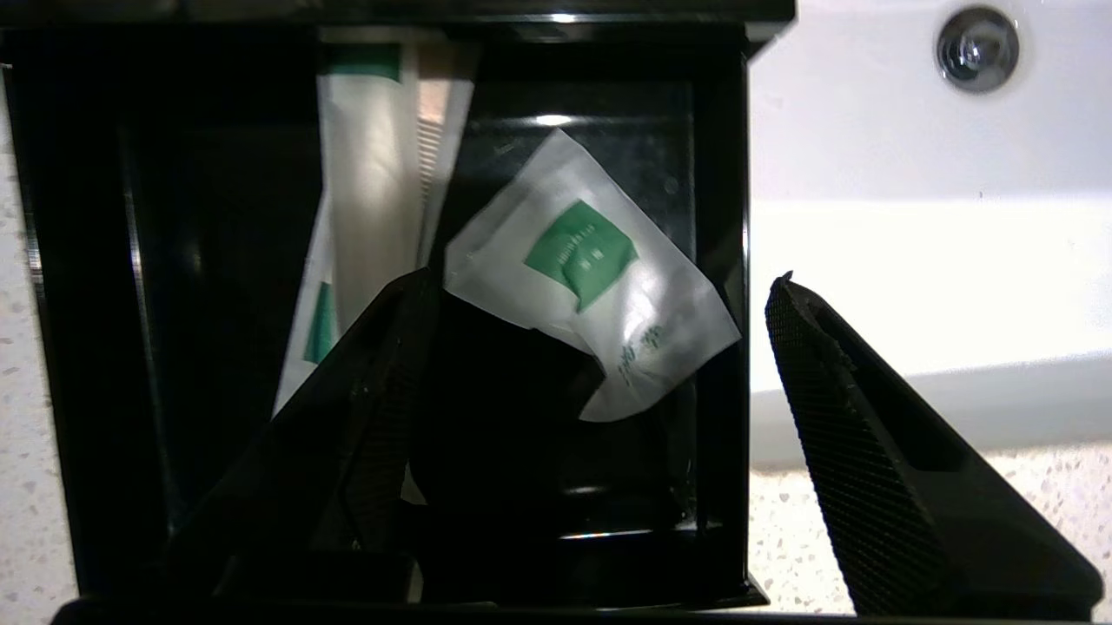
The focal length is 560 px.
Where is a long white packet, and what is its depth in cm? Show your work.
Position in the image: (565, 263)
Edge pixels: (494, 197), (679, 383)
Apparent size = √((679 - 494)² + (383 - 197)²) = 262 px
Actual size ≈ 8.8 cm
Distance = focal length · actual size / apparent size = 560 · 8.8 / 262 = 18.8 cm
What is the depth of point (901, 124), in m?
0.372
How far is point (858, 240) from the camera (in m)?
0.366
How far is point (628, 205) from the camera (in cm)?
18.7
